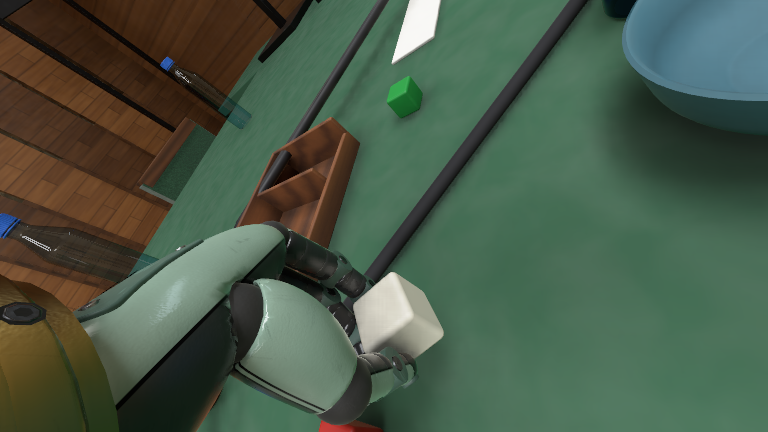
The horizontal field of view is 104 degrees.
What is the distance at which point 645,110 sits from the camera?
169 mm

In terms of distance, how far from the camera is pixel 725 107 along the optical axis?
109 millimetres

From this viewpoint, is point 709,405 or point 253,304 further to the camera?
point 709,405

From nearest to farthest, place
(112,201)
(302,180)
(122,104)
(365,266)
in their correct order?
(365,266), (302,180), (112,201), (122,104)

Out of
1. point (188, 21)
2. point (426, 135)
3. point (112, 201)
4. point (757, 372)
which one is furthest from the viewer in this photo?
point (112, 201)

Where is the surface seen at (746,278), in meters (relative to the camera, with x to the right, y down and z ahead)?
(0.137, 0.024, 0.113)

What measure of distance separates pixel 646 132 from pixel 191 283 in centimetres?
21.6

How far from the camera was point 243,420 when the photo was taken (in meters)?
0.259

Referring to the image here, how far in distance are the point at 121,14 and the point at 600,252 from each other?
3.176 meters

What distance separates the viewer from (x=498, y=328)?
0.162 meters

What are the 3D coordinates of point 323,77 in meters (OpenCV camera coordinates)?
(-0.129, -0.296, 0.644)

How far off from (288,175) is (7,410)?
1.394ft

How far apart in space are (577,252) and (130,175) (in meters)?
3.214

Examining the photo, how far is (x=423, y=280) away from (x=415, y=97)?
203 mm

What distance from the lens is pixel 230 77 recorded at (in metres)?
2.458

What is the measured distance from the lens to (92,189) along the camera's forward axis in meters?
2.289

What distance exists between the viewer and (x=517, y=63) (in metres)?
0.259

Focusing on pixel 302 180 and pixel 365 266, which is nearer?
pixel 365 266

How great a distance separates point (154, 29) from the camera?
2208 mm

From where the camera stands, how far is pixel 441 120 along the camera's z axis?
0.951 feet

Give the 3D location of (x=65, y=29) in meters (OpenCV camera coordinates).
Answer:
(-2.485, -1.455, 2.350)

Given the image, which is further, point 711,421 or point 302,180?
point 302,180

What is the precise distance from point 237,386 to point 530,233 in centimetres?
29.6
